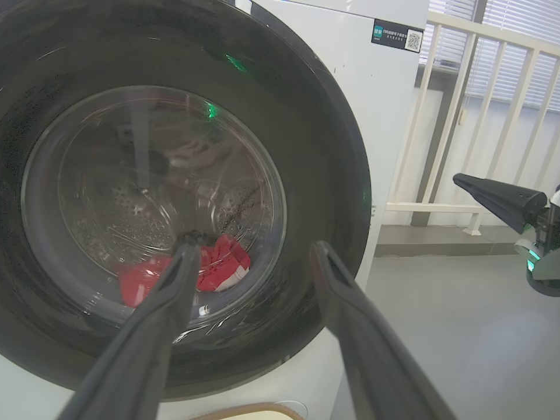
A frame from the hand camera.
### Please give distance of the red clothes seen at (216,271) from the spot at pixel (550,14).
That's roughly 1.786 m.

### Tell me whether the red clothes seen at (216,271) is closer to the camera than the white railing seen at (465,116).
Yes.

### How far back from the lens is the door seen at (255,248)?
Looks like 0.395 m.

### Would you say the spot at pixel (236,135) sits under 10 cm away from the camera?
No.

